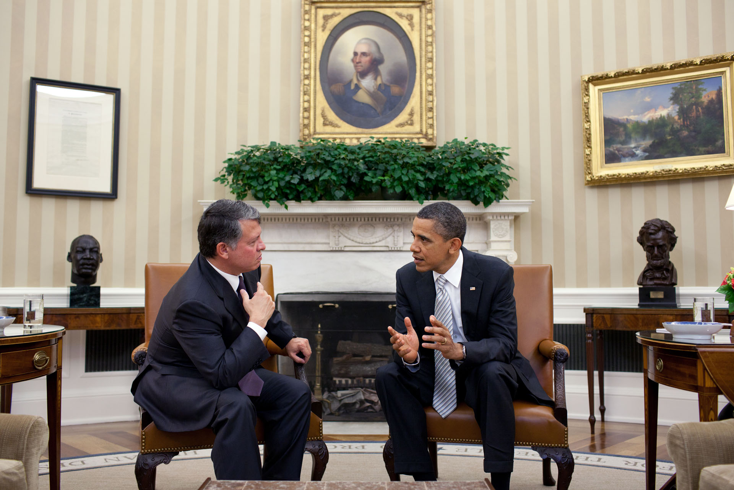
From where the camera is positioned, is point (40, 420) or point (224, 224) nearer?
point (40, 420)

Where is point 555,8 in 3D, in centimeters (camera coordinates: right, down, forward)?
(157, -197, 462)

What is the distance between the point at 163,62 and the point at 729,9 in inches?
178

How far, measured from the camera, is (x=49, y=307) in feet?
12.7

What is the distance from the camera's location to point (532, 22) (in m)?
4.64

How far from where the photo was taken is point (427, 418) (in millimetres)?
2285

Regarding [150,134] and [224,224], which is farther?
[150,134]

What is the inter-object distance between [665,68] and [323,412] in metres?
3.71

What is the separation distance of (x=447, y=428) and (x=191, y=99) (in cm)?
358

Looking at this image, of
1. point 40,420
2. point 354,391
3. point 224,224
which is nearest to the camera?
point 40,420

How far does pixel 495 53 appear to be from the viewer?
15.3 feet

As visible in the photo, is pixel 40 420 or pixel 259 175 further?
pixel 259 175

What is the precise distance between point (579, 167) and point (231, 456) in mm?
3677

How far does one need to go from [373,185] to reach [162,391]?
8.06ft

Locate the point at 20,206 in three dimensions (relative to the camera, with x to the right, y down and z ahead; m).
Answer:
(-2.72, -0.30, 4.34)

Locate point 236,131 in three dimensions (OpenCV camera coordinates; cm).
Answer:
(-110, -95, 466)

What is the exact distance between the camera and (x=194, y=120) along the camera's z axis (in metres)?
4.64

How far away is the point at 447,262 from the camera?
8.14 ft

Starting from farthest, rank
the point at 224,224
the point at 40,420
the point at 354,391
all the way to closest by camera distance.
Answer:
1. the point at 354,391
2. the point at 224,224
3. the point at 40,420

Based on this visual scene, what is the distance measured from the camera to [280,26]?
4.72m

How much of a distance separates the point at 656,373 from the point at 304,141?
10.4 ft

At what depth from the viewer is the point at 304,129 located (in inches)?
181

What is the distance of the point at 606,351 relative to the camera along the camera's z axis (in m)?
4.30
